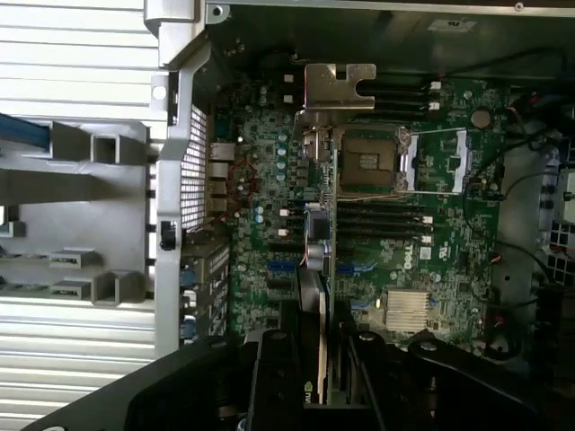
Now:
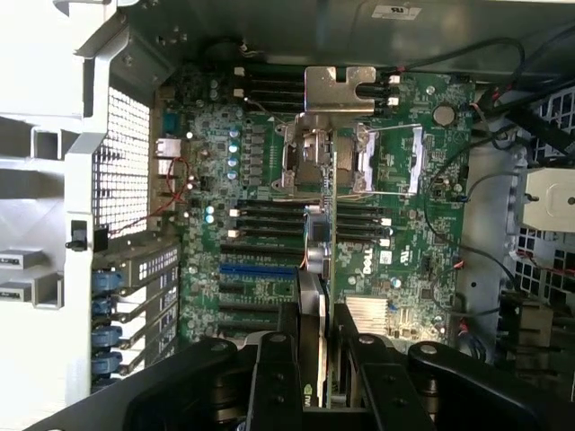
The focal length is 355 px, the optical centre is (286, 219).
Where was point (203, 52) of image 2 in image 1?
[255, 61]
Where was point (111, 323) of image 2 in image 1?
[185, 317]
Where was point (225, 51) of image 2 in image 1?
[276, 59]
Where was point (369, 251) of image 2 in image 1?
[410, 248]
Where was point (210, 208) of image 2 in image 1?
[260, 209]
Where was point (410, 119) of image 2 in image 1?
[448, 123]
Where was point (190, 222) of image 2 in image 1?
[239, 222]
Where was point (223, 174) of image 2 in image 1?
[271, 176]
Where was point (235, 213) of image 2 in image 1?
[285, 213]
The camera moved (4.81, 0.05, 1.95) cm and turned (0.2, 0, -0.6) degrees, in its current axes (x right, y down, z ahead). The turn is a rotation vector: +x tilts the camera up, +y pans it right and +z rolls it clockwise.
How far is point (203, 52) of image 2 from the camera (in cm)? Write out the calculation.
Match in image 1: (255, 61)
Lens distortion: small
Without the rotation = (255, 61) rotated by (-0.2, 0, 0.6) degrees = (257, 62)
Shift in x = 257 - 203 = 54 px
Pixels from centre = 257 - 286 = -29 px
Depth = (focal length * move right - pixels from centre * move ahead) / shift = (355 * 4.81 - (-29) * 1.95) / 54 = (1707.55 - (-56.55)) / 54 = 1764.1 / 54 = 32.7 cm
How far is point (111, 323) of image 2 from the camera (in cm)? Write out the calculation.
Match in image 1: (185, 317)
Lens distortion: small
Without the rotation = (185, 317) rotated by (-0.2, 0, 0.6) degrees = (184, 317)
Shift in x = 184 - 111 = 73 px
Pixels from centre = 184 - 286 = -102 px
Depth = (focal length * move right - pixels from centre * move ahead) / shift = (355 * 4.81 - (-102) * 1.95) / 73 = (1707.55 - (-198.9)) / 73 = 1906.45 / 73 = 26.1 cm
